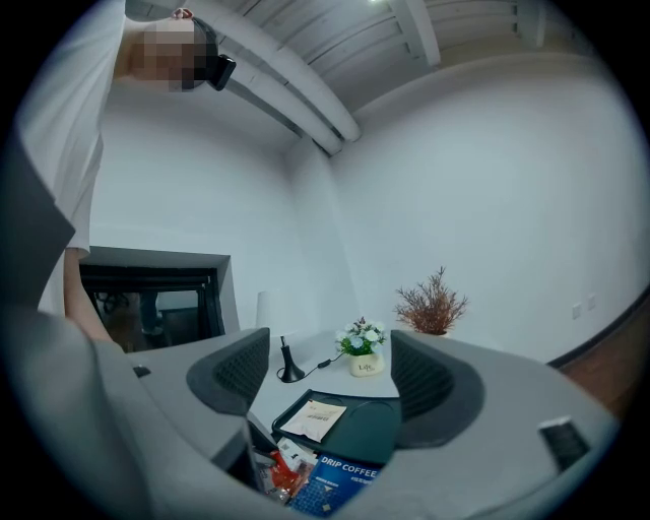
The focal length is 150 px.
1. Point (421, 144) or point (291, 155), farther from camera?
Point (291, 155)
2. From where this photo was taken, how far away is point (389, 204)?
42.3 inches
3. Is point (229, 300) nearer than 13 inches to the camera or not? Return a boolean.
False
